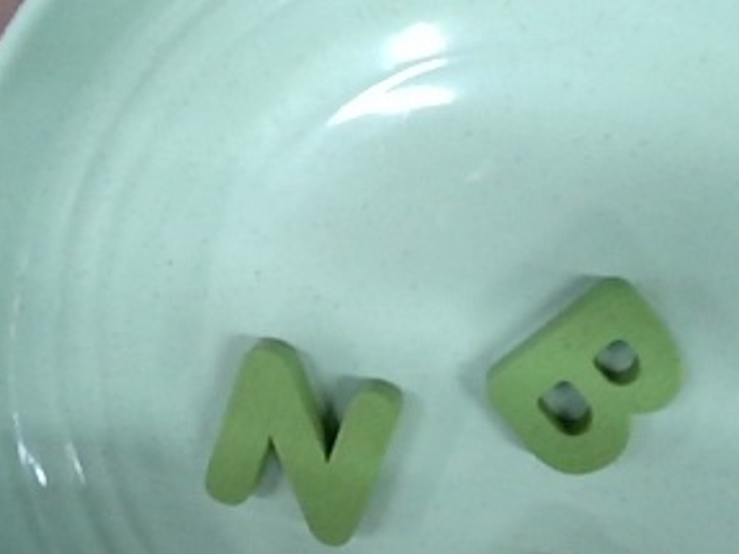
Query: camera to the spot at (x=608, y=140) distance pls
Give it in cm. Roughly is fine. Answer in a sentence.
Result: The scene depth at the spot at (x=608, y=140) is 17 cm.
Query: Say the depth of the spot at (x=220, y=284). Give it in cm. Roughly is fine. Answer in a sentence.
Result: The spot at (x=220, y=284) has a depth from the camera of 18 cm.
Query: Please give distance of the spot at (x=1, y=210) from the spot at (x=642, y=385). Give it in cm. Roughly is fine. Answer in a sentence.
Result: The distance of the spot at (x=1, y=210) from the spot at (x=642, y=385) is about 11 cm.
